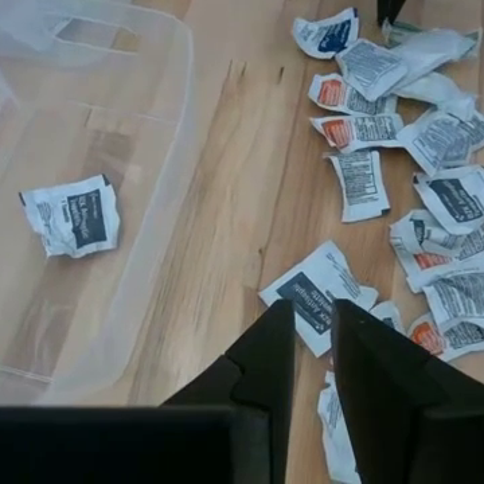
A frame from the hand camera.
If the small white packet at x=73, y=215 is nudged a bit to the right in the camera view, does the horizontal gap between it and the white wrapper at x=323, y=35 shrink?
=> yes
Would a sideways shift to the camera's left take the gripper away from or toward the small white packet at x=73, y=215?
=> toward
